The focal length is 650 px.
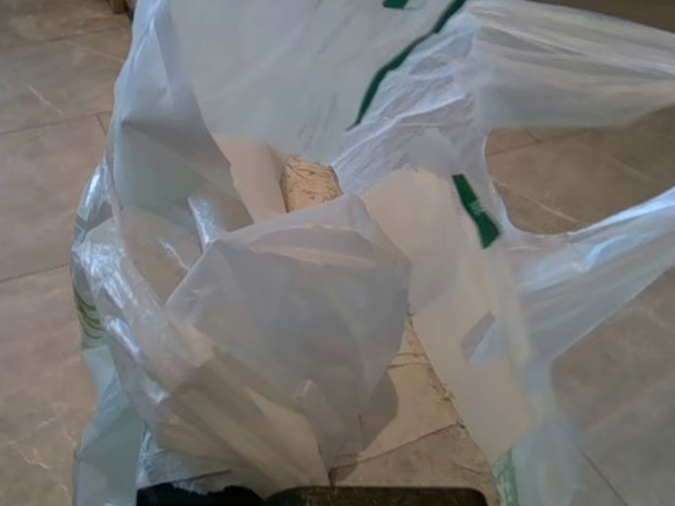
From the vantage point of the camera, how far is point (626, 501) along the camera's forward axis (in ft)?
2.950

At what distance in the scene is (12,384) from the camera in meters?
0.858

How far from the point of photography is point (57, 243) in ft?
3.452

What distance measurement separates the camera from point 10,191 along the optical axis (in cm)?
112.1

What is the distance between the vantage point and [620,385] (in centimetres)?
102.5

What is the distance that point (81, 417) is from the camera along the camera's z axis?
84.2cm

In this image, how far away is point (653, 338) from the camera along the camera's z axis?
1.098m

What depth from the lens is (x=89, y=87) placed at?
1394 millimetres

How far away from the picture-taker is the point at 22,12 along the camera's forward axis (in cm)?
160.8
